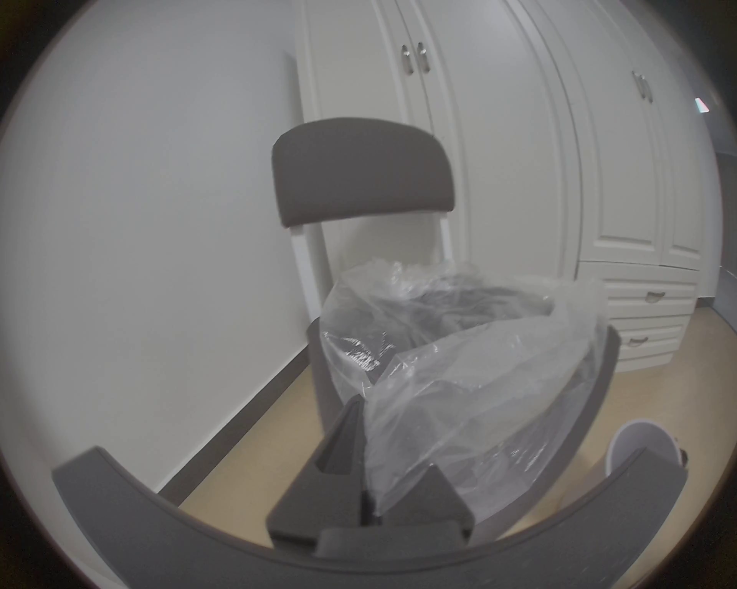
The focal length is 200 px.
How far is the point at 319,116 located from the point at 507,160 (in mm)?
574

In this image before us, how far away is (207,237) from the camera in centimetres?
47.7

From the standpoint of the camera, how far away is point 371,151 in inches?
12.80

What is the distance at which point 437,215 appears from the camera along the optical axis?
0.444 metres

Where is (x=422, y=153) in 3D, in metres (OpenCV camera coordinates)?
(0.116, -0.306, 0.364)

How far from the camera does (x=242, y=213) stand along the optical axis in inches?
22.80

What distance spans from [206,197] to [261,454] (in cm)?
81.3

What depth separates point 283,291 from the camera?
2.539ft

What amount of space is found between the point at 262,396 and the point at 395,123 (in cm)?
92.4

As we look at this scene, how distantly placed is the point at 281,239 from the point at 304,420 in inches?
27.27

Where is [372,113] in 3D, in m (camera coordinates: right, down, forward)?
(0.011, -0.521, 0.446)

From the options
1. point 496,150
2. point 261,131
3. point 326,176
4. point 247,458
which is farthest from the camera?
point 261,131

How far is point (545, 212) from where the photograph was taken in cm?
38.9

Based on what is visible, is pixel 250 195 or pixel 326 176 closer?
pixel 326 176

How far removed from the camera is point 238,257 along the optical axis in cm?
58.2

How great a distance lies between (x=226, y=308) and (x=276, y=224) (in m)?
0.376

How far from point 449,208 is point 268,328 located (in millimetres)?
714

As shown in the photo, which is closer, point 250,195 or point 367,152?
point 367,152

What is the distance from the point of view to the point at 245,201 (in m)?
0.585

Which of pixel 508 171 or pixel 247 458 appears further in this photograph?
pixel 247 458

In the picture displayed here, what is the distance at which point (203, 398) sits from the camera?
0.446 meters

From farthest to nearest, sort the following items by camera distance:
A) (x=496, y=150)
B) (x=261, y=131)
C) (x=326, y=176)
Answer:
(x=261, y=131) > (x=496, y=150) > (x=326, y=176)

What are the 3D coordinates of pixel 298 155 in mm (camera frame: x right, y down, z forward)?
(-118, -237, 284)
